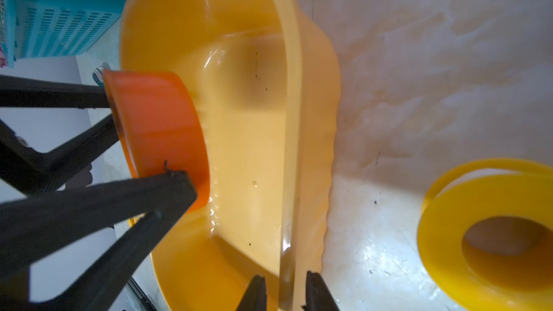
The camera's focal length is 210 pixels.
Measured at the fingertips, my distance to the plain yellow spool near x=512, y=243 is 10.2 cm.
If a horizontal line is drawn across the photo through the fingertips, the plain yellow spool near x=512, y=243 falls above it.
